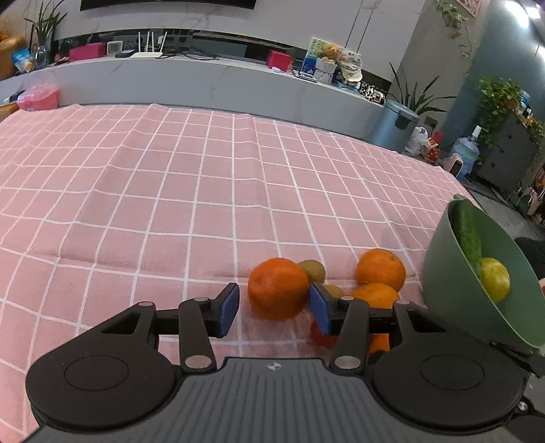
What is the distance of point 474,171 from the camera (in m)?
1.868

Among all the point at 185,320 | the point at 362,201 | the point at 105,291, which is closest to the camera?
the point at 185,320

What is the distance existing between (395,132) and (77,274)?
1571 millimetres

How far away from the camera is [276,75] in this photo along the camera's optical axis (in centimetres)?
131.7

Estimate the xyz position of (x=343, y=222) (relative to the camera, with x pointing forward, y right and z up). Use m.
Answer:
(0.275, 0.078, 0.006)

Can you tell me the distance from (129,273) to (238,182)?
0.154 m

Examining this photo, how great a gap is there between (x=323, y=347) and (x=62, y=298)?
19.4cm

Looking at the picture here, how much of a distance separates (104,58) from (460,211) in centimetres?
188.4

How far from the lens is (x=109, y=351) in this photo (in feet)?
0.180

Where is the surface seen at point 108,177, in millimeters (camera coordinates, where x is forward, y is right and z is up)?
(229, -176, 54)

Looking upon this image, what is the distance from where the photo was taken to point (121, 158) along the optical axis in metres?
0.256

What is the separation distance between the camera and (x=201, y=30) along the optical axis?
1.240 metres

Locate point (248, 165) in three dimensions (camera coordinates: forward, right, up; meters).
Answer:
(0.305, -0.030, 0.077)

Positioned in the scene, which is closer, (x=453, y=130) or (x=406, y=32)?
(x=406, y=32)

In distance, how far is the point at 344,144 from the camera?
0.438 metres

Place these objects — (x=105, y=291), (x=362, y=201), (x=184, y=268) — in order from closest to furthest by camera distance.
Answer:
(x=105, y=291) → (x=184, y=268) → (x=362, y=201)

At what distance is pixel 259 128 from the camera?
391 mm

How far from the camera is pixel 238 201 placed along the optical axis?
0.833ft

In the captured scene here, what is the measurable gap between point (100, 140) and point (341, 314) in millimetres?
348

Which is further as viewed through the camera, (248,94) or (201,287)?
(248,94)

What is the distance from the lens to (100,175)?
227 millimetres

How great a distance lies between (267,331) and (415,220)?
0.897 ft

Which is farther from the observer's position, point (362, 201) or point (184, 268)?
point (362, 201)
